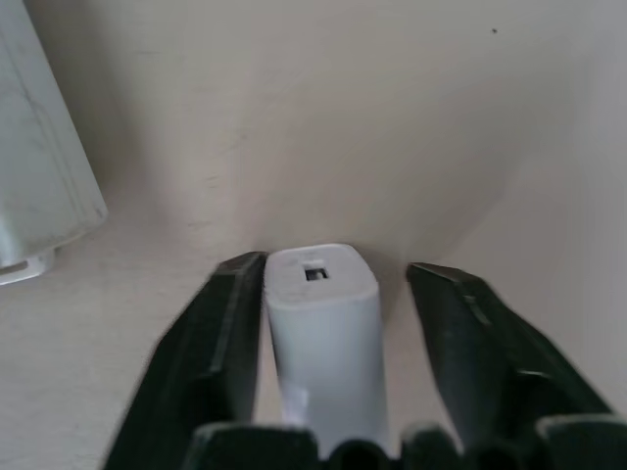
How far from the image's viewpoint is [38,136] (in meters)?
0.08

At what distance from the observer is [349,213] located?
10.5 centimetres

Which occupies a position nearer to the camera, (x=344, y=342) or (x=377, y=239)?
(x=344, y=342)

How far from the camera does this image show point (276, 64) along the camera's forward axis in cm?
9.4

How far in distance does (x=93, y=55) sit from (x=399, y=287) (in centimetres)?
9.7

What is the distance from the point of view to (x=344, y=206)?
0.10 metres

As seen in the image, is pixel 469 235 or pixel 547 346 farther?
pixel 469 235

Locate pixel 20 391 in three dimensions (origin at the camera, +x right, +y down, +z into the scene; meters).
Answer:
(-0.084, 0.046, 0.111)

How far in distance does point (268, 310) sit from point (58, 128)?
0.06 meters

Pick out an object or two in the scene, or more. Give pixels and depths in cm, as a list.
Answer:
- white charger [323, 324]: 7.7 cm

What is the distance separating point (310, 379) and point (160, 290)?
5.2 cm

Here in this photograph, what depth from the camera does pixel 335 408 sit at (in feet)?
0.27

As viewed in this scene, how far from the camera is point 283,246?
106 millimetres

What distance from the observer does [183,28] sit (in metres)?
0.09

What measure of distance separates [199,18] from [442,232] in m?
0.08

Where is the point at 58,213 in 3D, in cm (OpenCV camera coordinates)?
(-5.2, -0.4, 8.0)

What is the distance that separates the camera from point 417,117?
0.10 metres
